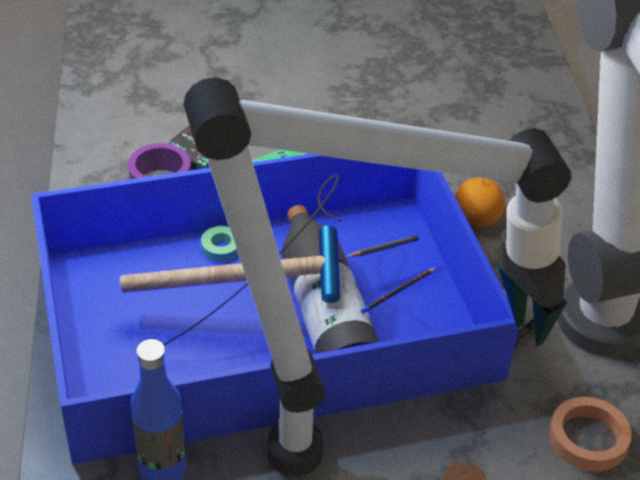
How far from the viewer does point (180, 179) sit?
174.8 centimetres

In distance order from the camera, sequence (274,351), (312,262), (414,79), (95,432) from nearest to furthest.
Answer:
(274,351), (95,432), (312,262), (414,79)

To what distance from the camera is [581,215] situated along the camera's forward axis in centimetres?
188.9

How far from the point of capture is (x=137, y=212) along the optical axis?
5.807ft

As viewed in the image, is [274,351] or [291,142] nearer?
[291,142]

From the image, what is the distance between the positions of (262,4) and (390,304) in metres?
0.83

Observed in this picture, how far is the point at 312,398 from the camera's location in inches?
55.54

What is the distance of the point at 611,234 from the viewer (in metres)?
1.58

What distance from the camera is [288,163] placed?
178.3 centimetres

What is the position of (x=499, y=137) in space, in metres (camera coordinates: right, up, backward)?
(0.310, 0.177, -2.028)

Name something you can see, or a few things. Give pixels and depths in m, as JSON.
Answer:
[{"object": "pencil", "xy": [385, 246], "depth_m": 1.728}]

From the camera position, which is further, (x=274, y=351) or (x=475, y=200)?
(x=475, y=200)

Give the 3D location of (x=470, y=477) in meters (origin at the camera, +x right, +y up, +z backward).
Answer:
(0.189, -0.299, -1.478)

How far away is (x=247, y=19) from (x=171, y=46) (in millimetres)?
169

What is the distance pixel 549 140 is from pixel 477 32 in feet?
3.46

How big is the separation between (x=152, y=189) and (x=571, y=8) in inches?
92.35

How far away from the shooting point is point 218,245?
1.81m

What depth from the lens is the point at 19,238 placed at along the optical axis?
9.505ft
